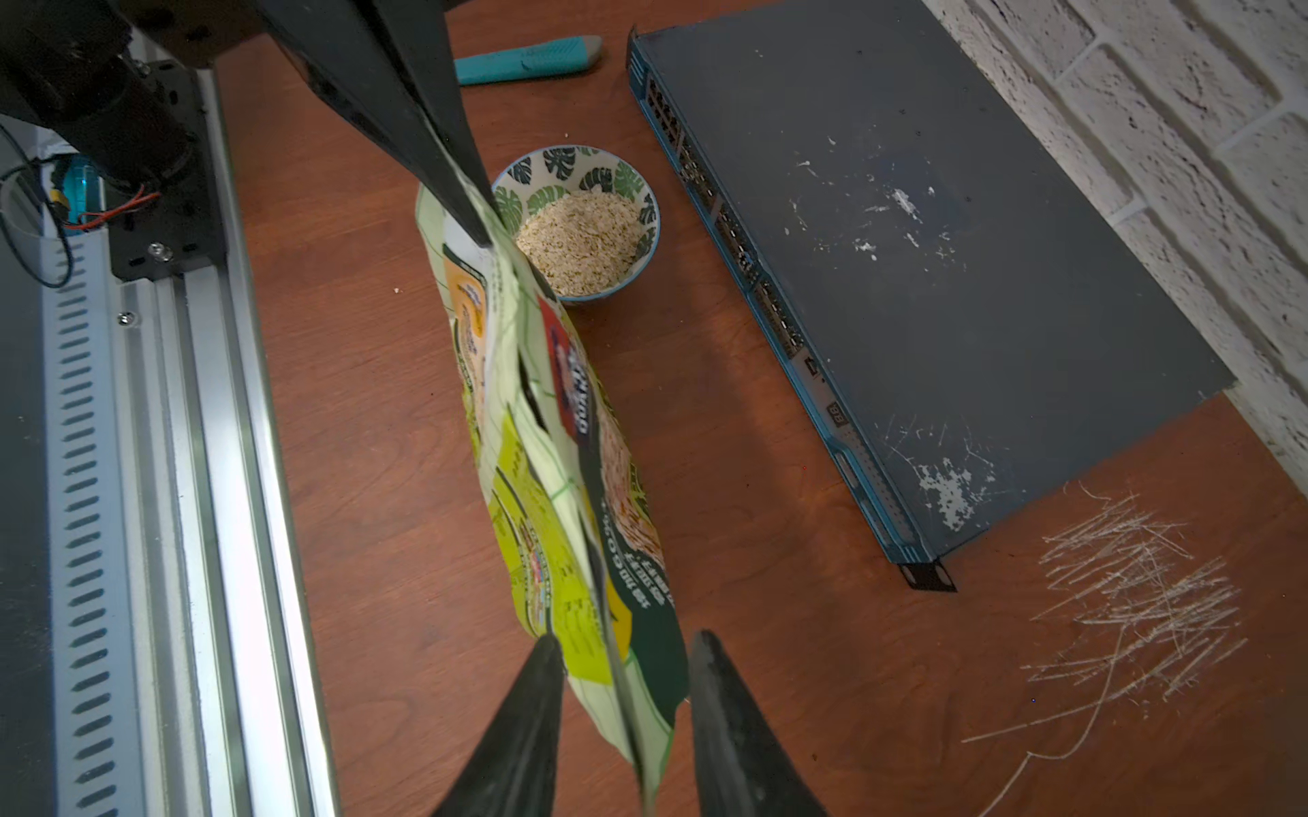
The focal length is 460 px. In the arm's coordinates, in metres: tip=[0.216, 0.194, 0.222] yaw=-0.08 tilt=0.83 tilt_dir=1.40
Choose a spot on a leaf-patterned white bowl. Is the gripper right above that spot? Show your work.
Leaf-patterned white bowl: at (556, 171)
Spot straight below the gripper: (599, 612)
Gap right in the picture ≈ -0.045 m
Gap up in the picture ≈ 0.290 m
Picture right, in the arm's axes = (cos(yaw), sin(yaw)) = (cos(-0.08), sin(-0.08)) = (0.997, -0.080)
Picture up, in the arm's axes = (-sin(yaw), cos(yaw)) = (0.080, 0.997)
Move = gap right · picture right + gap up · picture up = -0.045 · (0.997, -0.080) + 0.290 · (0.080, 0.997) = (-0.022, 0.293) m
Target = tip + move = (0.216, 0.194) + (-0.022, 0.293) = (0.194, 0.487) m
Distance to move = √((-0.022)² + 0.293²) = 0.294 m
Lined up (within 0.02 m)? 0.294 ≥ 0.02, so no
